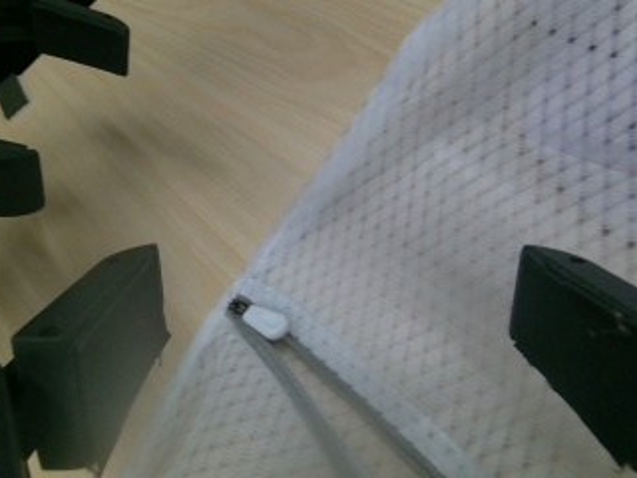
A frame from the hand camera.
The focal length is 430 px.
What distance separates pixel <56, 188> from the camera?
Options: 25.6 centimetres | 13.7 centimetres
25.6 centimetres
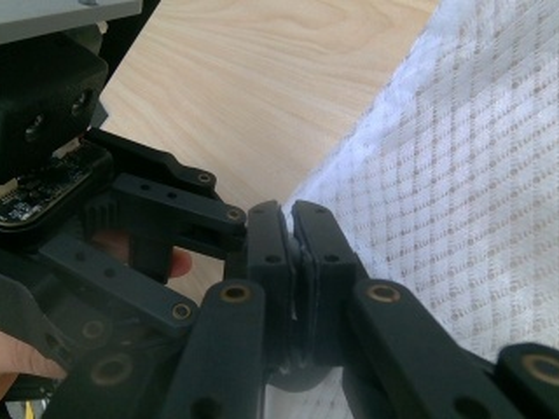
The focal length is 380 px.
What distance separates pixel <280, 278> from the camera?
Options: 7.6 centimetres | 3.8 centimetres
7.6 centimetres
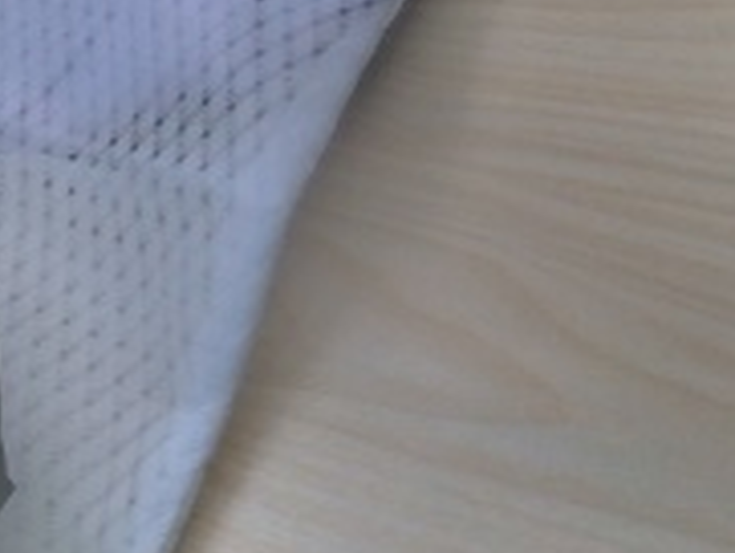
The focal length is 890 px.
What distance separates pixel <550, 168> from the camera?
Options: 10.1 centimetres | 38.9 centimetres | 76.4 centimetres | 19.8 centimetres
19.8 centimetres
